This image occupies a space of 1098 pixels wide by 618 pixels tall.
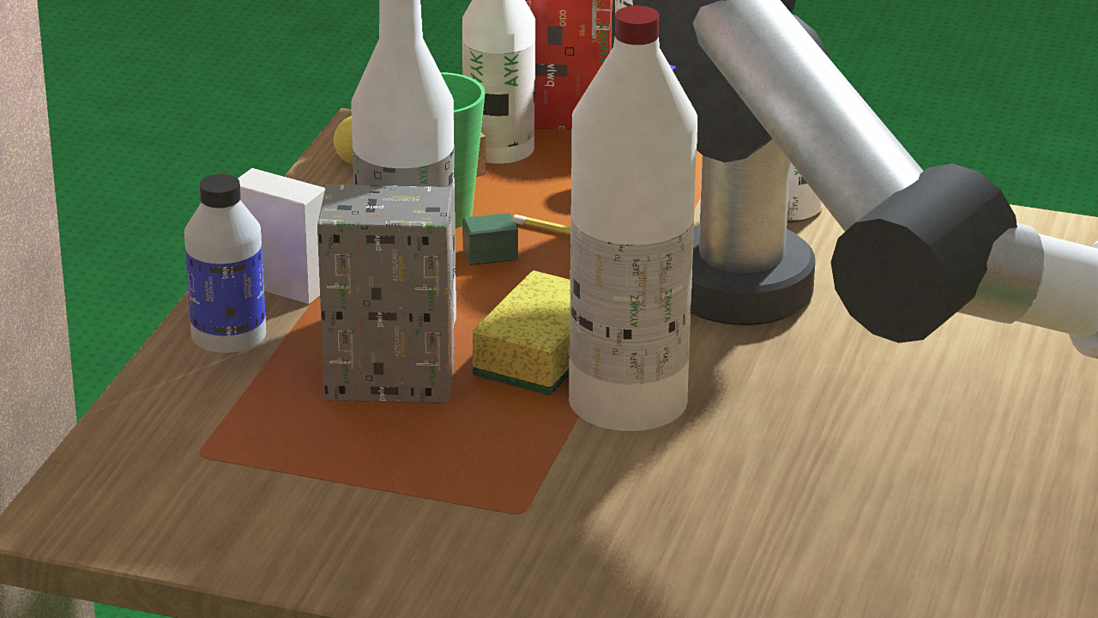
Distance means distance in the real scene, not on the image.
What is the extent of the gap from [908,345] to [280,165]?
88.27 inches

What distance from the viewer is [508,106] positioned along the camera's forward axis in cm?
238.1

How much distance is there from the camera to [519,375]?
2089 millimetres

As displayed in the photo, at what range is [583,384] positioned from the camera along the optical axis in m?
2.043

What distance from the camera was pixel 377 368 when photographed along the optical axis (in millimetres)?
2062

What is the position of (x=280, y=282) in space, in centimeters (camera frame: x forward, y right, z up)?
(220.3, -21.1, 2.1)

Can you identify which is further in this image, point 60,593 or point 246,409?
point 246,409

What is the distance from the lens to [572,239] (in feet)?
6.569

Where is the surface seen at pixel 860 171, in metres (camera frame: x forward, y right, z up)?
(1.878, 0.208, 0.092)

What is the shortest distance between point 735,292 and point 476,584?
390mm

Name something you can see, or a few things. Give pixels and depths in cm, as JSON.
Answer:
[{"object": "bottle", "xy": [631, 235], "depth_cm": 196.3}, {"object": "block", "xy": [490, 239], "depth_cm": 224.5}]

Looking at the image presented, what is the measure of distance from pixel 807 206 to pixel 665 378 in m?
0.338

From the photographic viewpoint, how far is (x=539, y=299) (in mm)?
2128

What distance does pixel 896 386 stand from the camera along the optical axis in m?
2.101

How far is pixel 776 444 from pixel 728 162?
0.233 metres

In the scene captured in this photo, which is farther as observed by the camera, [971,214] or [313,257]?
[313,257]

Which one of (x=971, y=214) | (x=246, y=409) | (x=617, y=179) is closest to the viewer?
(x=971, y=214)

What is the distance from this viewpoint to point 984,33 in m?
4.700
